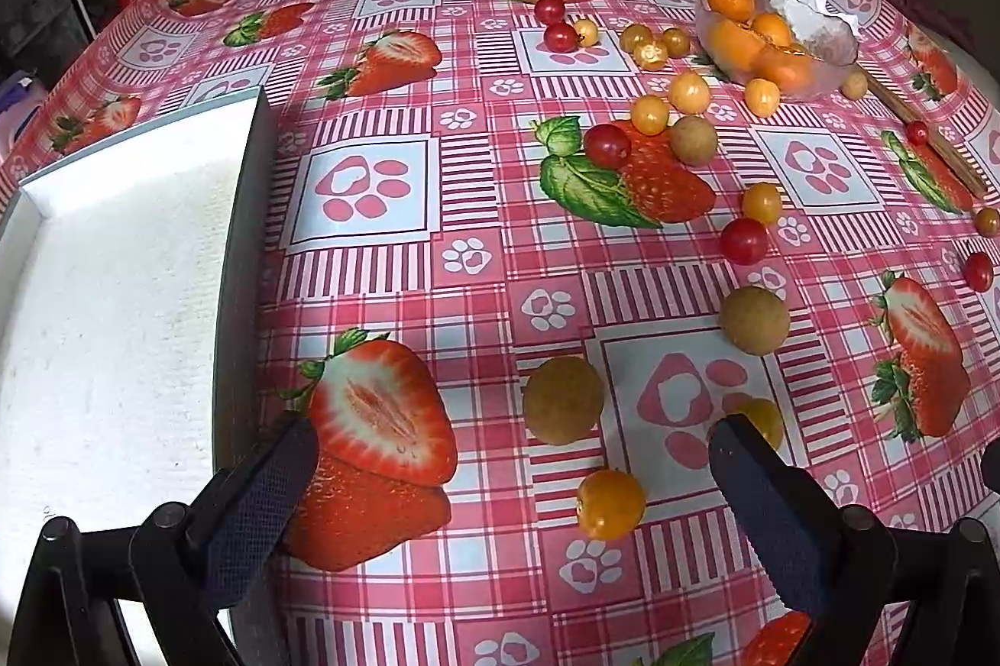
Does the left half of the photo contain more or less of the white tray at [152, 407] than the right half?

more

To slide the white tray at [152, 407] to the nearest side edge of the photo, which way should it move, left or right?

left

